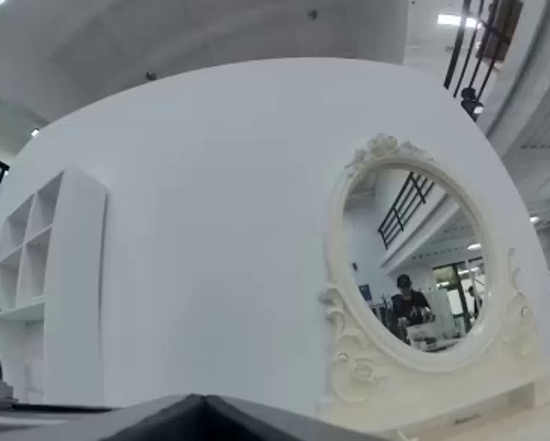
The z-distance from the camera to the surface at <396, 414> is 44 centimeters.
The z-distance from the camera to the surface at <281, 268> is 70 centimeters.
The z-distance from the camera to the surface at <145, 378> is 57 centimeters.
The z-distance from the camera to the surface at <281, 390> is 53 centimeters.
